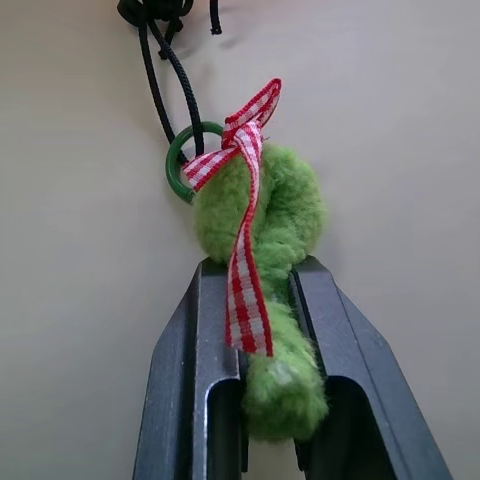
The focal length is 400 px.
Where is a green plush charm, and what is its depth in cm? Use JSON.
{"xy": [260, 214], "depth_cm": 8.8}
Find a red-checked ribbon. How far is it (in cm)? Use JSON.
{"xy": [247, 319], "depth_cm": 6.8}
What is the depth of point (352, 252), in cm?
11.0
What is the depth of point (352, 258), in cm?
10.9
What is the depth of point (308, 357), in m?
0.063
